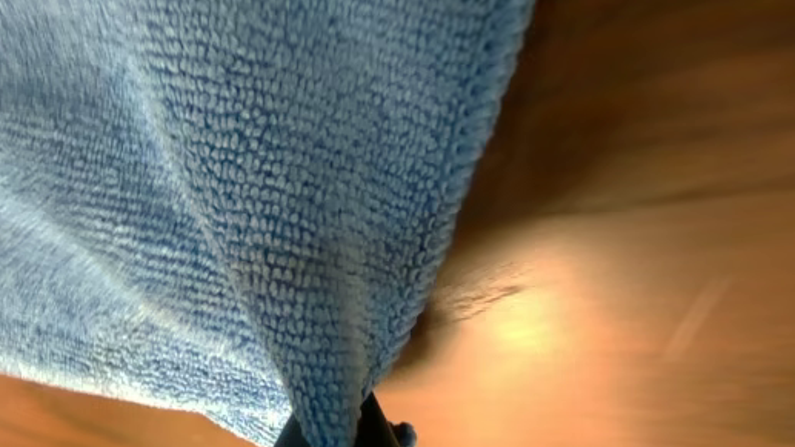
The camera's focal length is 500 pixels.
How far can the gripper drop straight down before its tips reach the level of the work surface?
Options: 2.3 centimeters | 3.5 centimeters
2.3 centimeters
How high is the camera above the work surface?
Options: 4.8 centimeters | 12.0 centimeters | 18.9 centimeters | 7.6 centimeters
7.6 centimeters
